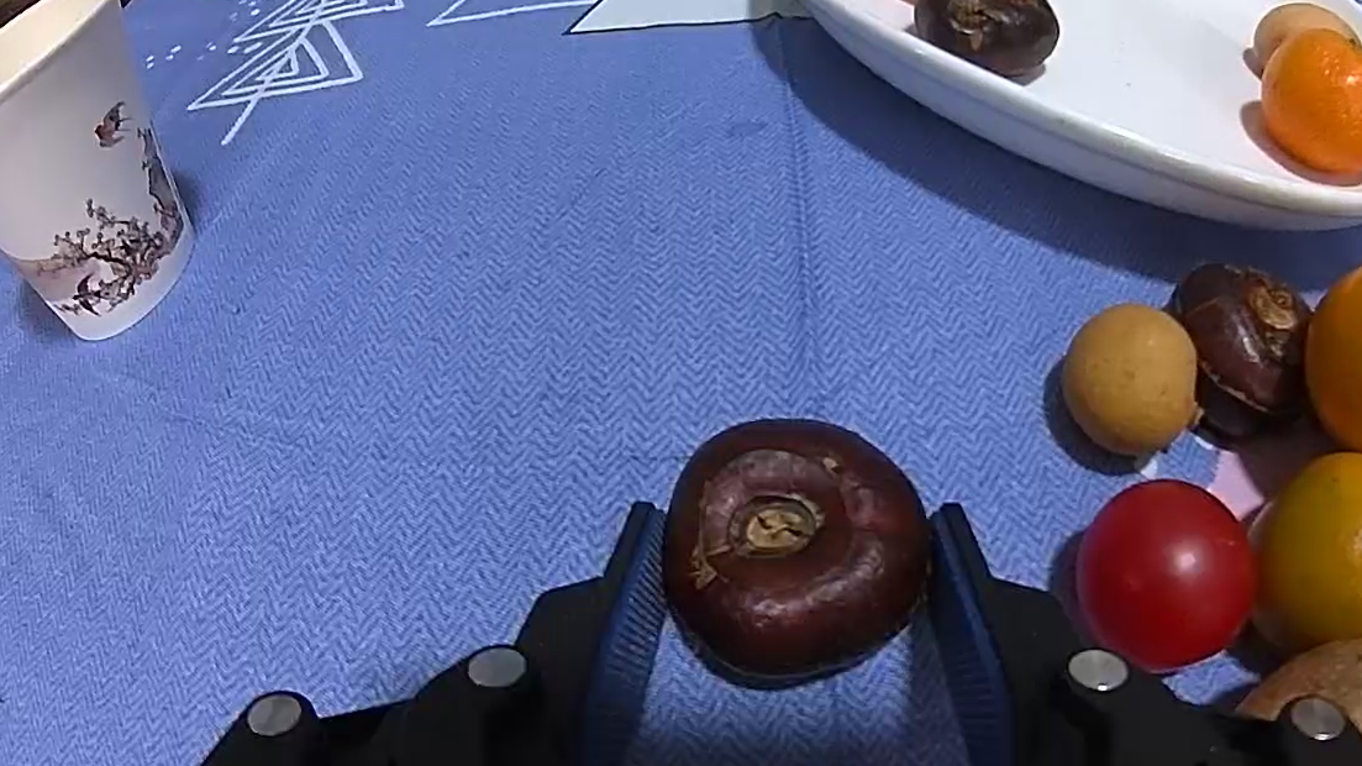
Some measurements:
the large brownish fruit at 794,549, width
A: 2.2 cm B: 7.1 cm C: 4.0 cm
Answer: C
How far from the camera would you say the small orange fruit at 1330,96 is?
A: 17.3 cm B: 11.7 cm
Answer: A
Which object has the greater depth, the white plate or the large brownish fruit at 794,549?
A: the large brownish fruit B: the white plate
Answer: B
